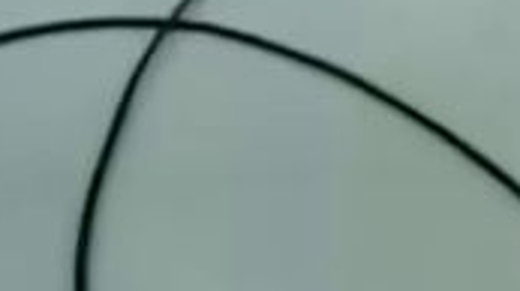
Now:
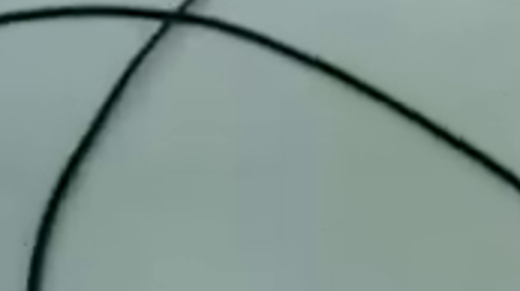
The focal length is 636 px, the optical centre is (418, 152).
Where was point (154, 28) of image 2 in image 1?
[152, 35]
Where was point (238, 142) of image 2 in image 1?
[244, 151]
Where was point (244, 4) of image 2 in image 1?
[241, 9]
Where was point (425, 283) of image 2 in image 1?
[430, 290]
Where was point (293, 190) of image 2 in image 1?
[298, 198]
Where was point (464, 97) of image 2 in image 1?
[467, 107]
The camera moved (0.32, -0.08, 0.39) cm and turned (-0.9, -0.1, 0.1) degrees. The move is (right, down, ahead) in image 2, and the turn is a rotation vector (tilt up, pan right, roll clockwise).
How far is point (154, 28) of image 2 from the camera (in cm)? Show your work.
Match in image 1: (152, 35)
Lens distortion: too large to triangulate
Estimated depth ≈ 38.2 cm
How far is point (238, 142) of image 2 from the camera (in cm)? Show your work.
Match in image 1: (244, 151)
Lens distortion: small
Without the rotation = (244, 151) rotated by (0.9, 0.1, -0.1) degrees = (245, 141)
Shift in x = 245 - 238 = 7 px, too small to triangulate
Estimated depth ≈ 33.3 cm
